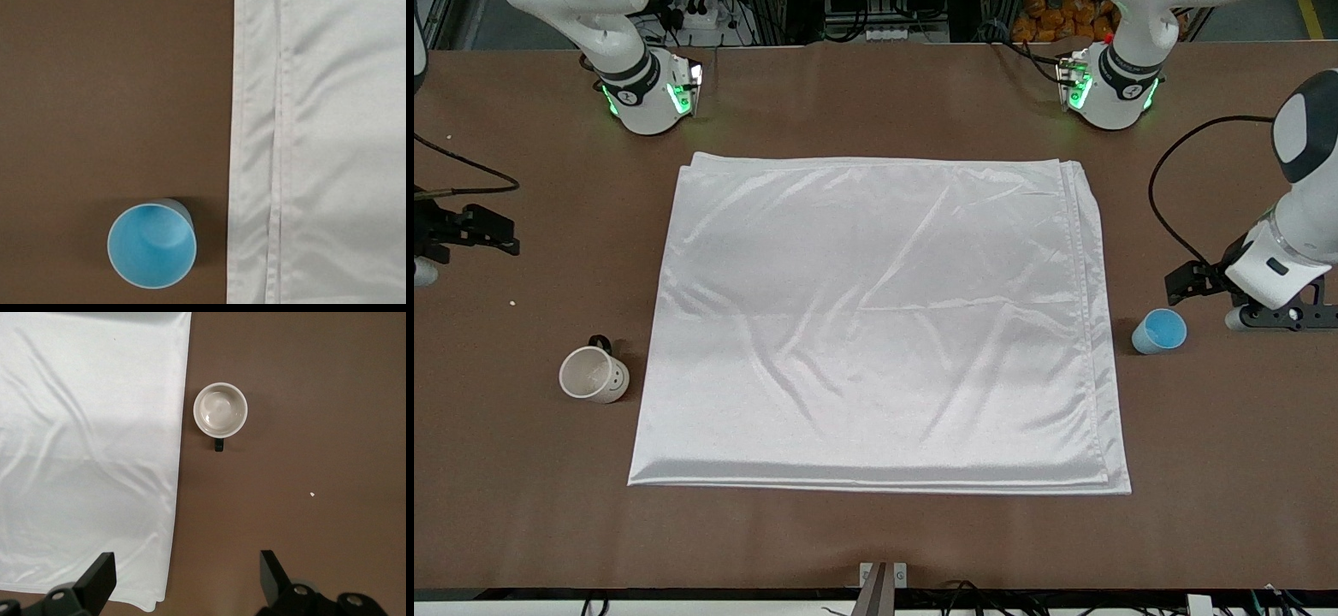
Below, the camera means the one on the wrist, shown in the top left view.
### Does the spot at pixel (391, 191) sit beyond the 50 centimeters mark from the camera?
no

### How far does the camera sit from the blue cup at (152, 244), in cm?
Roughly 43.8 centimeters.

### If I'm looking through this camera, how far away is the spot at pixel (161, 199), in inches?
Close to 16.6 inches.

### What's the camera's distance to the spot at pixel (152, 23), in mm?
424 millimeters or so.

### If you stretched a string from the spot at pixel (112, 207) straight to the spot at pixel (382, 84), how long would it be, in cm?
It's about 30.4 centimeters.

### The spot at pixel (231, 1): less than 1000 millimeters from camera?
yes

